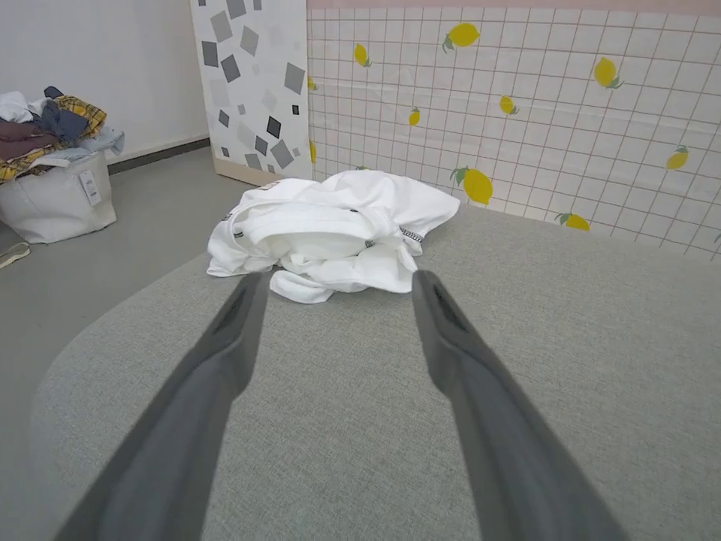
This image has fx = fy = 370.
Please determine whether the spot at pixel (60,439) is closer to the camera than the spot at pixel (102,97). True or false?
true
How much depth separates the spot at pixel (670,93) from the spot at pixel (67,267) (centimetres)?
23.9 cm farther.
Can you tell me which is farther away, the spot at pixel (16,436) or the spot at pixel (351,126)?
The spot at pixel (351,126).
